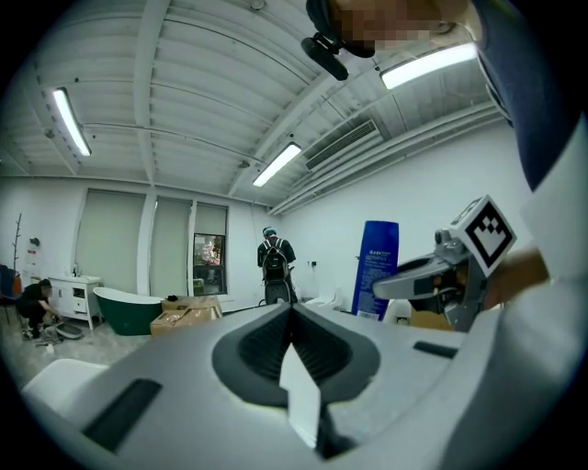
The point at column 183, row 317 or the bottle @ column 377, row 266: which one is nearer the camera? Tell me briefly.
The nearer one is the bottle @ column 377, row 266.
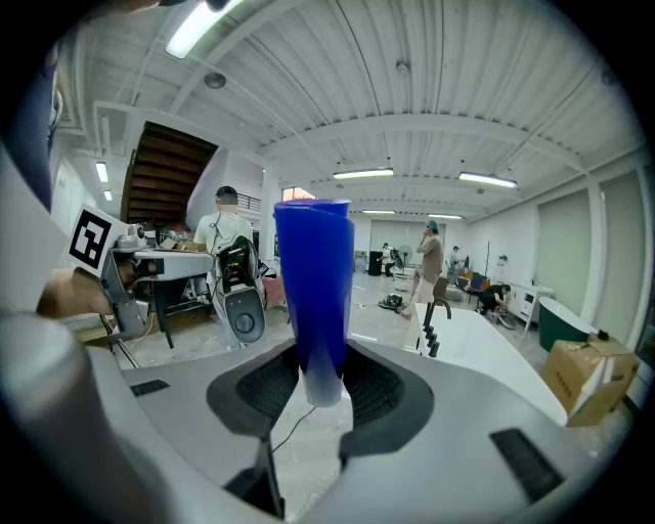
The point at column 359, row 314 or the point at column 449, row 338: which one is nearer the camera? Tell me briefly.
The nearer one is the point at column 449, row 338.
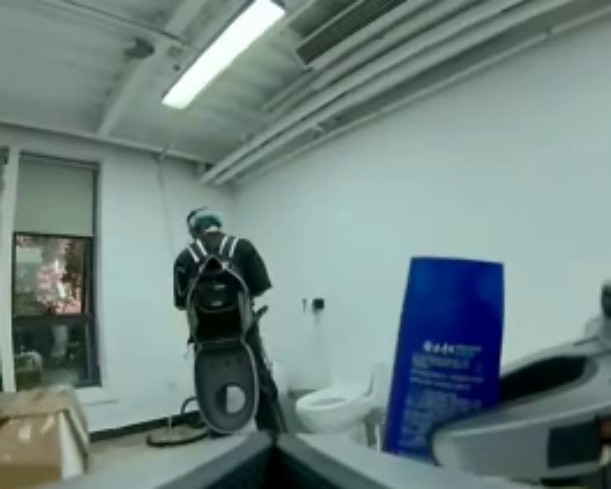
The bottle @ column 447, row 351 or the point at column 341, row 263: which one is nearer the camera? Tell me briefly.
The nearer one is the bottle @ column 447, row 351.
